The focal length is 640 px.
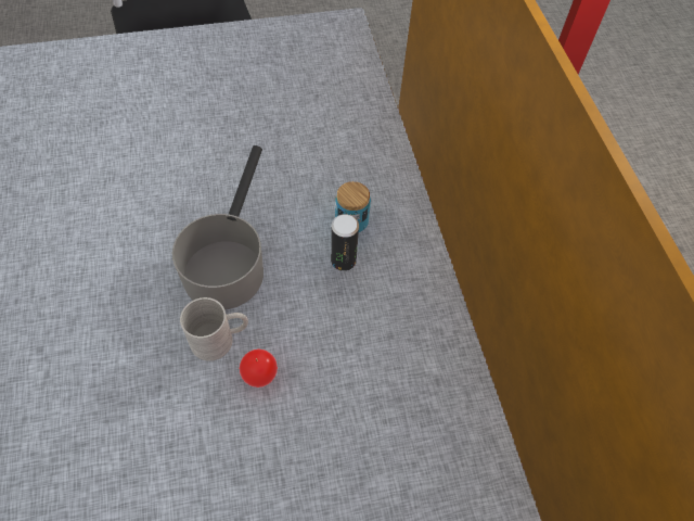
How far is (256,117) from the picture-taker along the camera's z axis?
154.6cm

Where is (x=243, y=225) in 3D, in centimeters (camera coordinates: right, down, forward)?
(-20.8, -7.1, 127.9)

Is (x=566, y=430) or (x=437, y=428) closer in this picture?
(x=437, y=428)

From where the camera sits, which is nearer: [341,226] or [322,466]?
[322,466]

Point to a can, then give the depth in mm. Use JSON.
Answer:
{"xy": [344, 242], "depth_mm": 1226}

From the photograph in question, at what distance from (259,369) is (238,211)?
33.3 cm

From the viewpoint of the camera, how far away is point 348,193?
1.307 m

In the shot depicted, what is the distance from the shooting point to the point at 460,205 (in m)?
1.686

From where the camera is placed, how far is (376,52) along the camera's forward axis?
168.4cm

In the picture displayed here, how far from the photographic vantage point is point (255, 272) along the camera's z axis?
1229 millimetres

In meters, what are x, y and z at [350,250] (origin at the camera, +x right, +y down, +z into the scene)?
(0.007, -0.020, 1.254)

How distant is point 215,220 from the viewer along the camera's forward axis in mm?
1285

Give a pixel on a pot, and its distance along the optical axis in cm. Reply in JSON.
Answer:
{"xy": [222, 251], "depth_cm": 133.3}

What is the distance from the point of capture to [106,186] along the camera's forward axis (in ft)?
4.661

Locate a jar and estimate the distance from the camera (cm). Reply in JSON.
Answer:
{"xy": [354, 202], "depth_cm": 129.6}

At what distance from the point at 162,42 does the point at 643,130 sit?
1.887 m

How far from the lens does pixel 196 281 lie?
4.241ft

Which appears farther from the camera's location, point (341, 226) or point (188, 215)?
point (188, 215)

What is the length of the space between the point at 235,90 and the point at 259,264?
0.570m

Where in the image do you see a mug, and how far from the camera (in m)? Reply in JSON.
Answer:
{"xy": [206, 322], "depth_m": 1.239}

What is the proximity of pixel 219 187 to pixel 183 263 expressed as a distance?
0.221 meters
